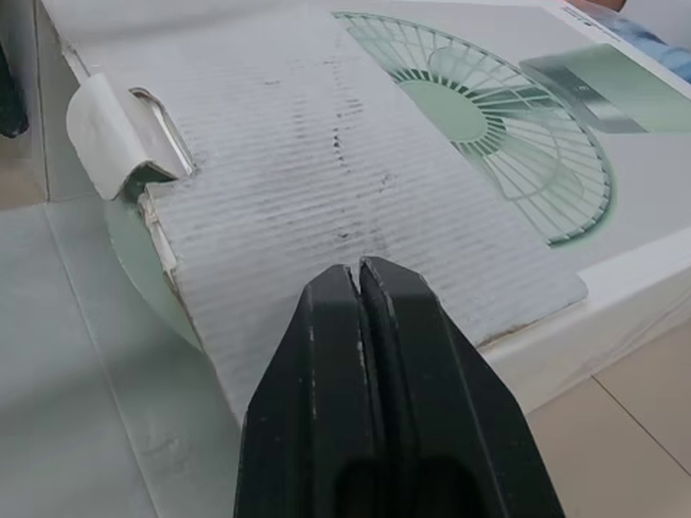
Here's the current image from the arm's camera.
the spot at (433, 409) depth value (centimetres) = 6.5
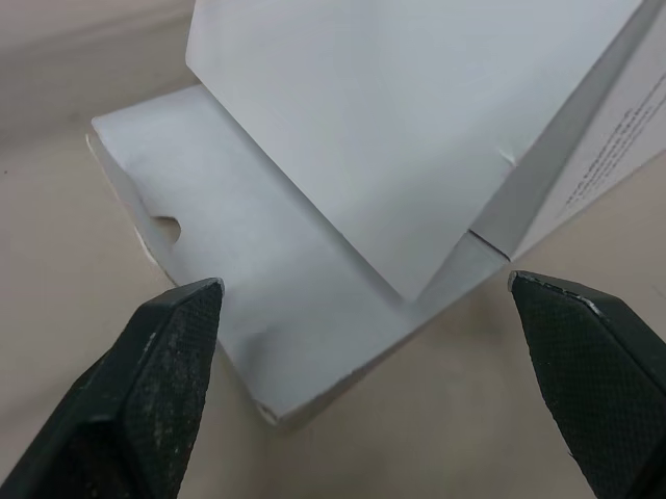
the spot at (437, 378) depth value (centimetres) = 11.1
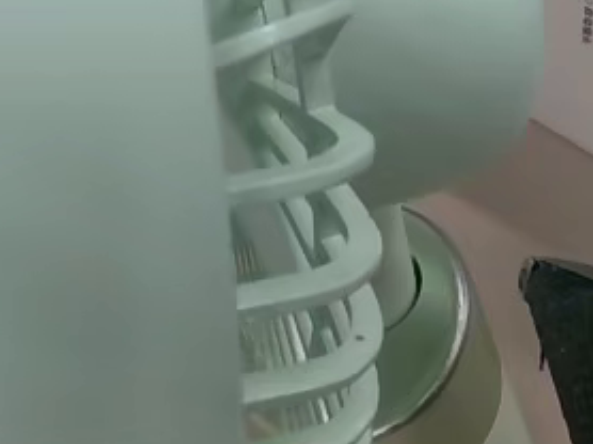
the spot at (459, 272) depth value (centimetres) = 16.5
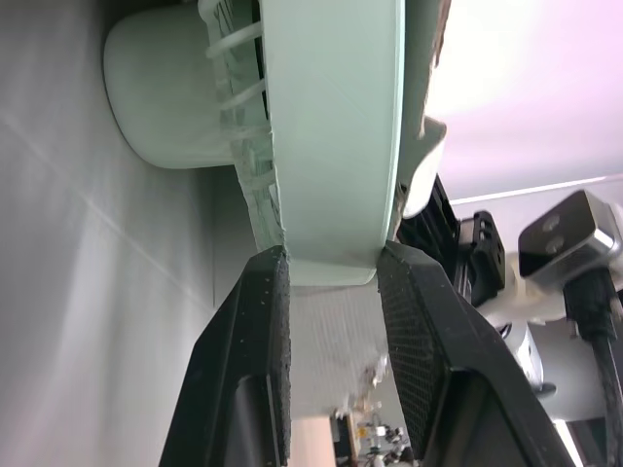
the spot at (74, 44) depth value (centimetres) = 9.9
